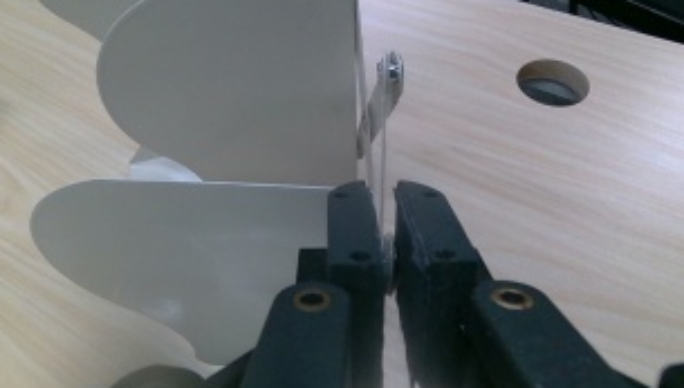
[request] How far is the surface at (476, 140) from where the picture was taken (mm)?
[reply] 319 millimetres
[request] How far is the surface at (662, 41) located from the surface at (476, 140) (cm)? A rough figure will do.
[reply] 18 centimetres
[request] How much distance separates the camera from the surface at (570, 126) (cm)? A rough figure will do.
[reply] 32 centimetres
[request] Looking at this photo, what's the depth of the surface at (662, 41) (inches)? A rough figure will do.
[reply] 14 inches
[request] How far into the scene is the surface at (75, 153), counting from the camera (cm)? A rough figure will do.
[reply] 33 centimetres
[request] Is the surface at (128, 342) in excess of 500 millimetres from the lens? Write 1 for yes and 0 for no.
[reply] 0
